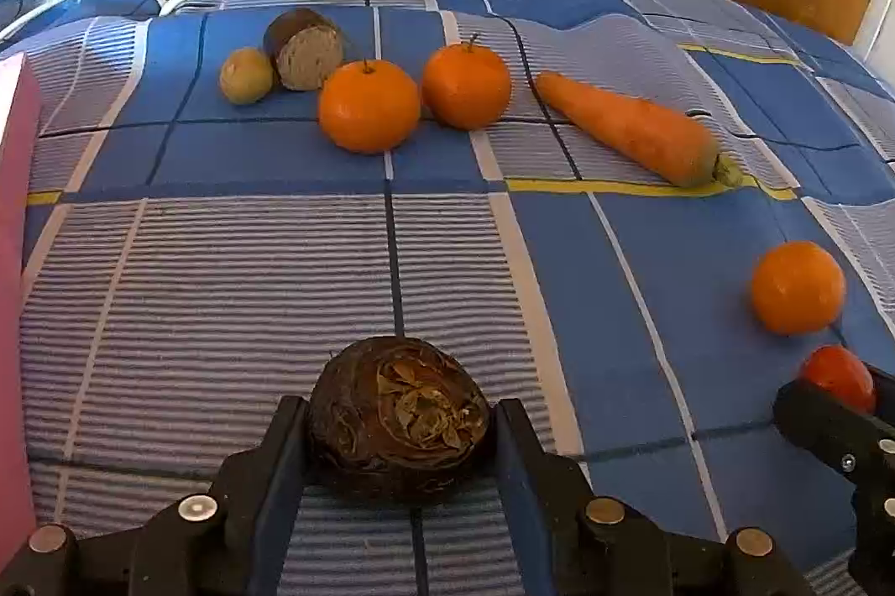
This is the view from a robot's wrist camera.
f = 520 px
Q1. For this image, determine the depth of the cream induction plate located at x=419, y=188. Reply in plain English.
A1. I can't see the cream induction plate here.

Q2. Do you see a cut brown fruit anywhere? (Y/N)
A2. Y.

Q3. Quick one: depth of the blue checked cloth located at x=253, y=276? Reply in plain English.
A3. 157 mm from the camera.

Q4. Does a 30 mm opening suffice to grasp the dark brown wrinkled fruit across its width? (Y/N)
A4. N.

